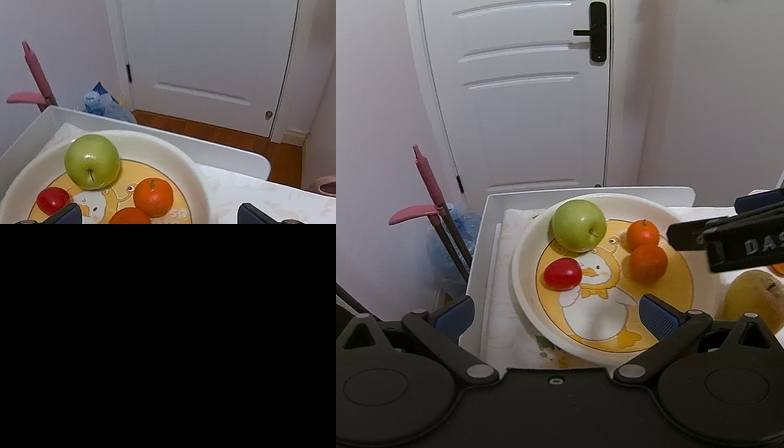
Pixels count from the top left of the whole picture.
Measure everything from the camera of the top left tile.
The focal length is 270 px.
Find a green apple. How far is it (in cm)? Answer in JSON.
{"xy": [92, 160], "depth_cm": 24.0}
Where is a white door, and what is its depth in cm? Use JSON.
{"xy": [211, 28], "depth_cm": 102.4}
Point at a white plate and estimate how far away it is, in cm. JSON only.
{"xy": [190, 166], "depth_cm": 24.9}
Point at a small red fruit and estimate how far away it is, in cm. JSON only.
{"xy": [53, 200], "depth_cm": 23.4}
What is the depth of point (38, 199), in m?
0.239
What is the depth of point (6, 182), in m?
0.267
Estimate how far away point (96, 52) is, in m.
1.153
